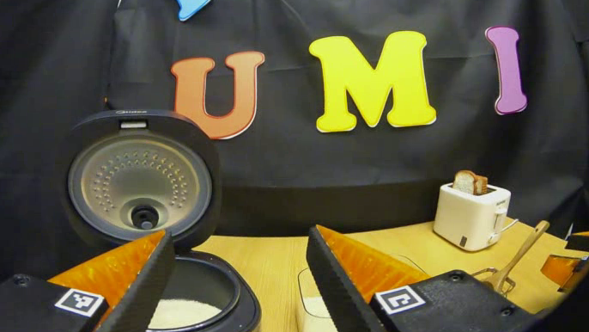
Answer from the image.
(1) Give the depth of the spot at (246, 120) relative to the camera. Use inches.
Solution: I'd estimate 29.2 in.
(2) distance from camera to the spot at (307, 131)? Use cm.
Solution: Depth: 71.6 cm.
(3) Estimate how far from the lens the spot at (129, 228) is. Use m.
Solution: It's roughly 0.327 m from the lens.
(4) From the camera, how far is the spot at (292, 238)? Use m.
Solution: Close to 0.750 m.
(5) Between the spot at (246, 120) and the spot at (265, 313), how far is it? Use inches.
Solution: About 21.9 in.
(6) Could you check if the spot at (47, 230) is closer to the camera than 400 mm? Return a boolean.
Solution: false
